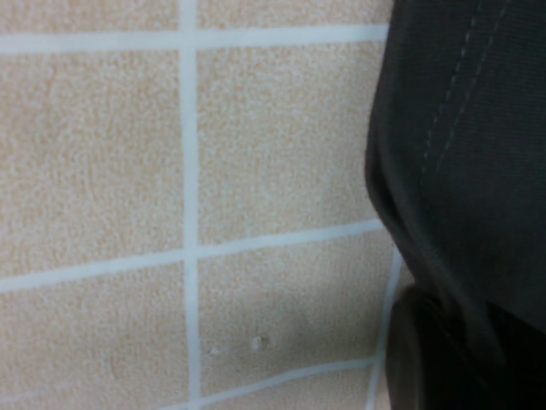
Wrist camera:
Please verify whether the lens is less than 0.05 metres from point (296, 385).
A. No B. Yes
A.
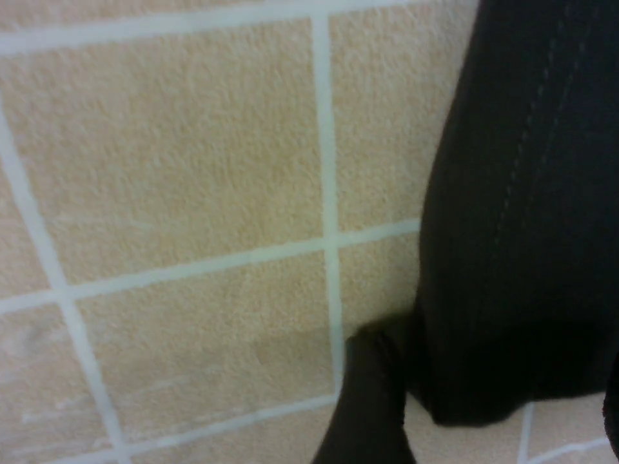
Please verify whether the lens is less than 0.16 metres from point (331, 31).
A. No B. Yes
B.
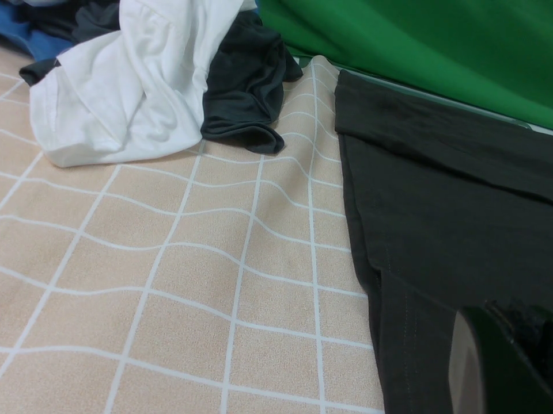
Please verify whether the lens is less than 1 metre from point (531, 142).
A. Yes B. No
A.
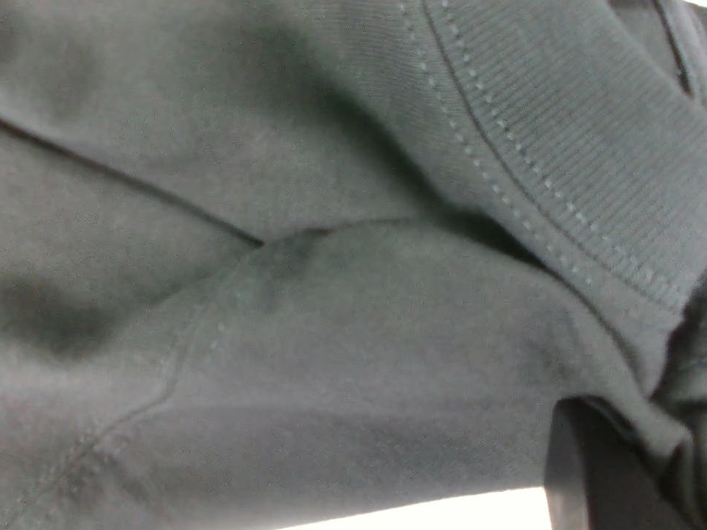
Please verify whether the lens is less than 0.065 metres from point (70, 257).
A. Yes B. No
B.
